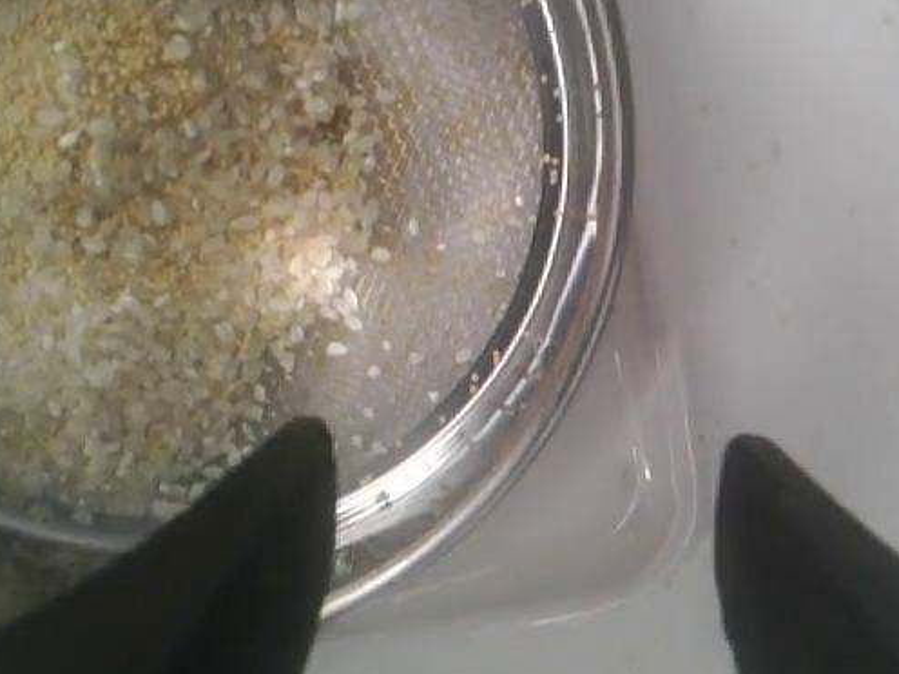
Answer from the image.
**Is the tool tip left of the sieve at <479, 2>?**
No

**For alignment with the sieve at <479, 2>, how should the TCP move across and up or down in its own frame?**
Left by 11 millimeters; up by 63 millimeters

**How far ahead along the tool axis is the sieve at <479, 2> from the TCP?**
Approximately 117 millimeters

